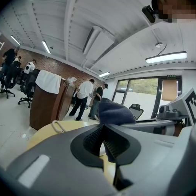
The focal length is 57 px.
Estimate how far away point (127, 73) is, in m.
2.847
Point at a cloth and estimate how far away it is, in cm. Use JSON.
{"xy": [113, 112], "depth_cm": 11.8}
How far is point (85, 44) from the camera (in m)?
1.627
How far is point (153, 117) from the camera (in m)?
1.662
